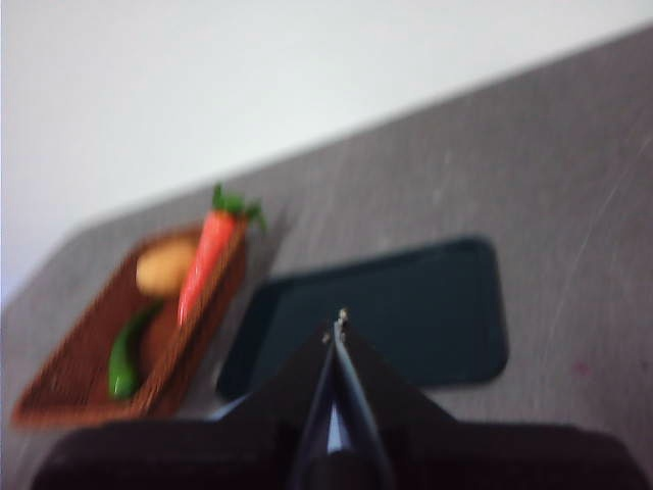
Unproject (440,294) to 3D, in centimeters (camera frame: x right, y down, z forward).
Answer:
(9.5, 4.6, 41.3)

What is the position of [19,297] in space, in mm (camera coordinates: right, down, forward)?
(-597, 103, 876)

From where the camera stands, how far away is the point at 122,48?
0.758 m

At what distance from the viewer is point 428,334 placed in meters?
0.385

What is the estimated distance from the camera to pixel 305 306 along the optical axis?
0.482 m

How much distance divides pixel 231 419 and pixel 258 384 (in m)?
0.368

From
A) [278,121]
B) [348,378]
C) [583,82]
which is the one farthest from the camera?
[278,121]

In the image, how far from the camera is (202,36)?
72.6cm

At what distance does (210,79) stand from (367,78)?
0.263m

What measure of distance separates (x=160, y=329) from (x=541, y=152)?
0.486m

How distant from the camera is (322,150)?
776 mm

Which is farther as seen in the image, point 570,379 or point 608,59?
point 608,59

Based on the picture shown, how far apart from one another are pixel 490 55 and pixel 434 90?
3.63 inches

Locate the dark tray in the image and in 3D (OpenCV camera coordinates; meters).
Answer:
[389,306], at (0.051, 0.059, 0.428)

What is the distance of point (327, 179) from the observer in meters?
0.690

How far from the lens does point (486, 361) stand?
0.341 metres

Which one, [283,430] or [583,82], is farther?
[583,82]

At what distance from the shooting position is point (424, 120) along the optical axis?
690 millimetres
